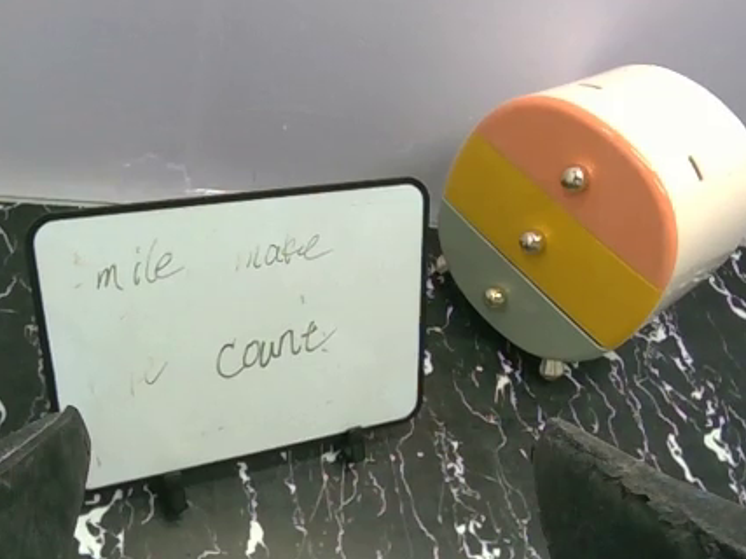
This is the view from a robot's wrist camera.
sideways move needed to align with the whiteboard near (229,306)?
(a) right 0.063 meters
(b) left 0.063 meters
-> (b) left 0.063 meters
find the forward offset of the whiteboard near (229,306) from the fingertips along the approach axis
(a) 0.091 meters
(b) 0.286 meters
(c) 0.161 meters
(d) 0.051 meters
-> (b) 0.286 meters
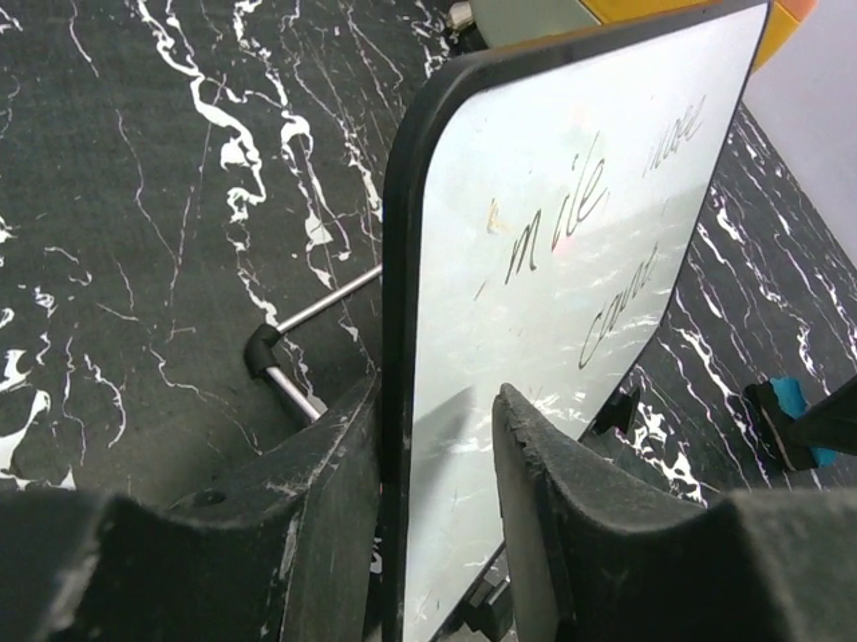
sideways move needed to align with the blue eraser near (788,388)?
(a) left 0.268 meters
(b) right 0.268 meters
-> (b) right 0.268 meters
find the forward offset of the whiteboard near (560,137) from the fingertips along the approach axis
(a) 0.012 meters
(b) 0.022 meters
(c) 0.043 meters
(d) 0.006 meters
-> (c) 0.043 meters
